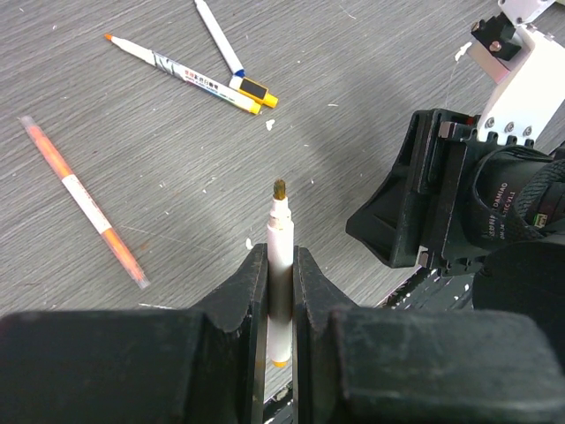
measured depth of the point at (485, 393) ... 30 mm
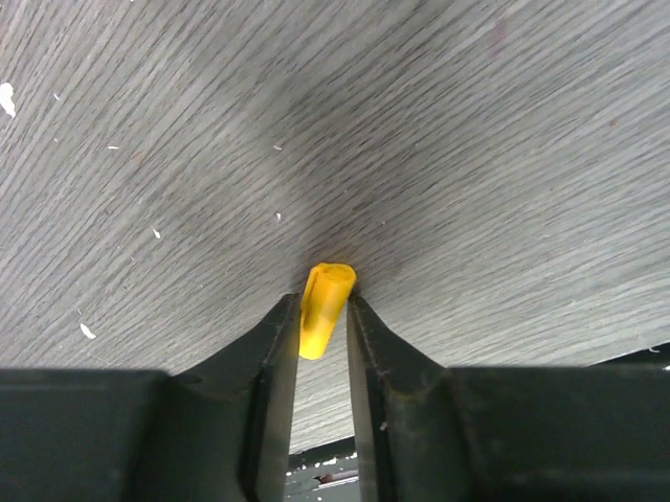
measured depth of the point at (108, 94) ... 125 mm
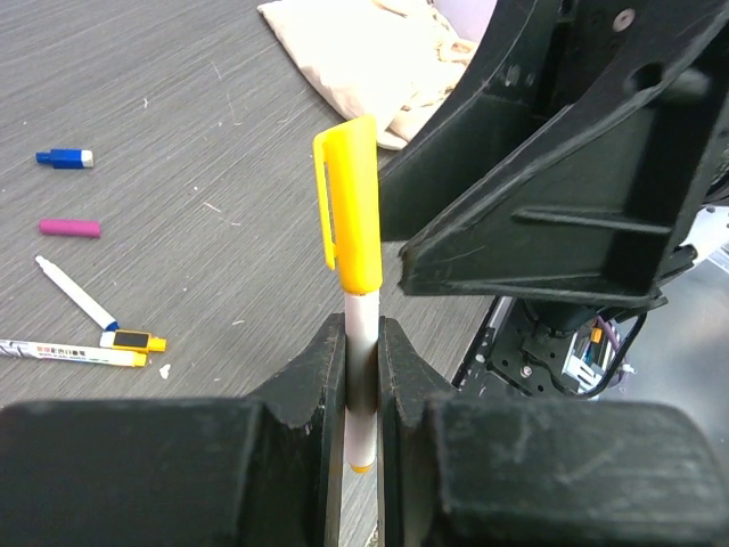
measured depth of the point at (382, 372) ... 99 mm
